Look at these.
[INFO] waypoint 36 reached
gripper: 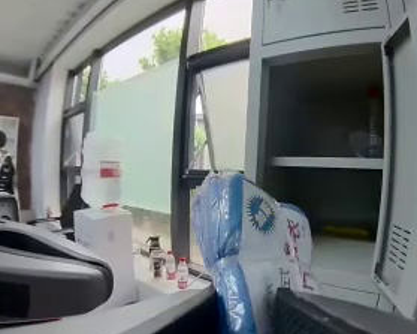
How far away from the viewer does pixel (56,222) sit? Around 88.4 in.
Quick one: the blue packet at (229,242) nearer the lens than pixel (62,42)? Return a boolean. True
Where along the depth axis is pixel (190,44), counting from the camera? Around 62.1 in.
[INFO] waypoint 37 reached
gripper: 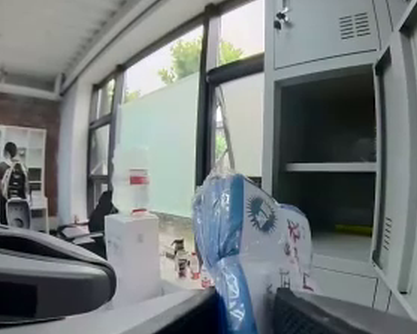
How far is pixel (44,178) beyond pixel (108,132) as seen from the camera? Around 26.1 in.
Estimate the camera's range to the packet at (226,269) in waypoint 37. Around 4.1 in.
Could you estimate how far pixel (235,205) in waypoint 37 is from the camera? Around 4.6 in.
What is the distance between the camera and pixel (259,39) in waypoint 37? Around 59.3 in.
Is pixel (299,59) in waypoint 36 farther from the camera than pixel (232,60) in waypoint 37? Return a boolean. False
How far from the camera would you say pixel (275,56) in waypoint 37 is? Around 21.1 in.
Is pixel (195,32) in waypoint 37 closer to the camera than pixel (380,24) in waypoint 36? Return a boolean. False
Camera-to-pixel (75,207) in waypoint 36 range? Around 76.5 in.
